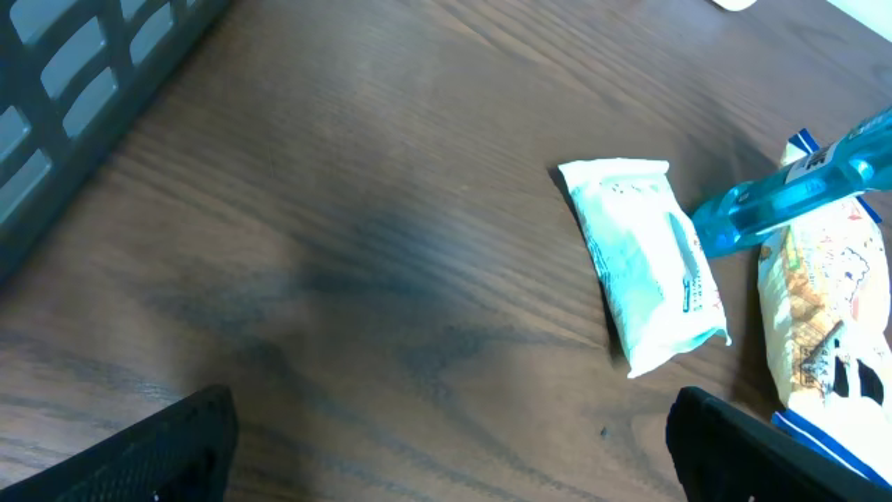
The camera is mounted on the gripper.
required jaw opening for the white wipes pack at (x=643, y=241): 5.6 cm.
real length of the white wipes pack at (x=643, y=241): 11.5 cm.
